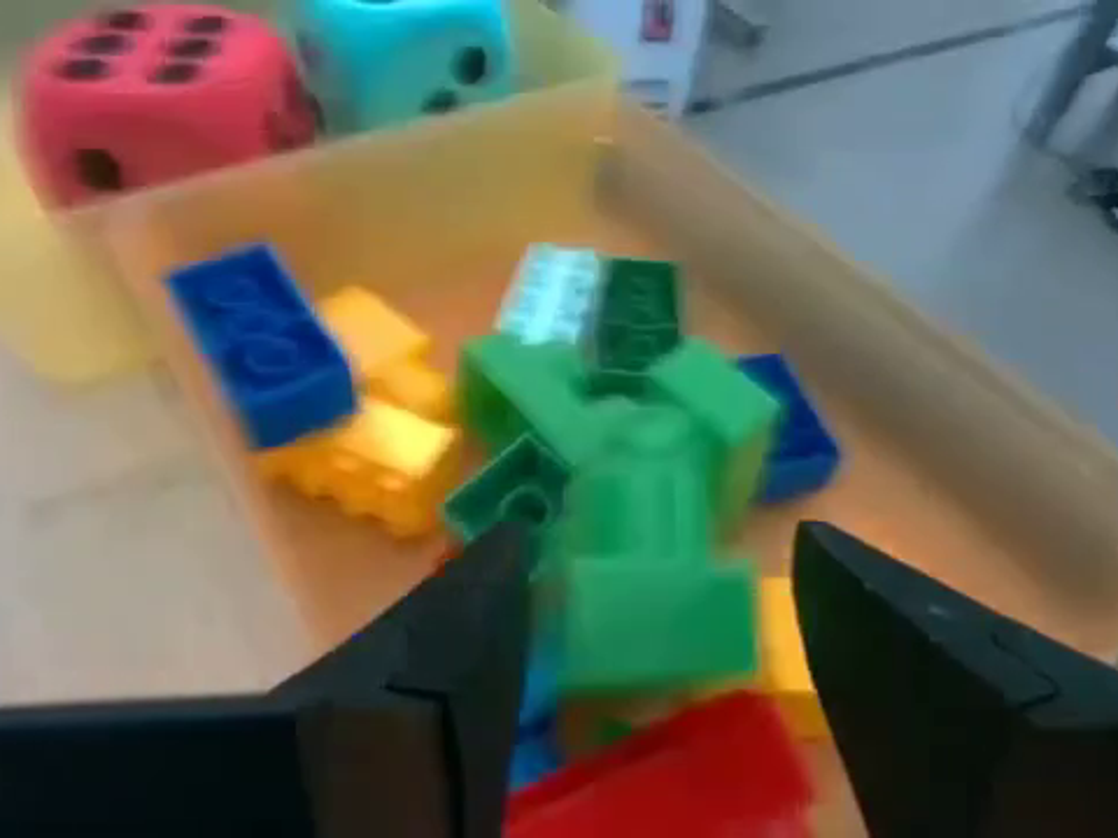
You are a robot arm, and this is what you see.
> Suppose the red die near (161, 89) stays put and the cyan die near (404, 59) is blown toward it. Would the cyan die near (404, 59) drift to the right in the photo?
no
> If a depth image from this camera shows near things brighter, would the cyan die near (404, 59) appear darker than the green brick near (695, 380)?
yes
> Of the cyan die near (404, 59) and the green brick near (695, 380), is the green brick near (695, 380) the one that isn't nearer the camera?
no
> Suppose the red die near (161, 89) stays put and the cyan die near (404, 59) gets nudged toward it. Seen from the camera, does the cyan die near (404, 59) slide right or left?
left
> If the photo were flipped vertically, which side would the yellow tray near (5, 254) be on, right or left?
left
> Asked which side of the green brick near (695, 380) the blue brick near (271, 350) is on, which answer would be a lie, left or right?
right
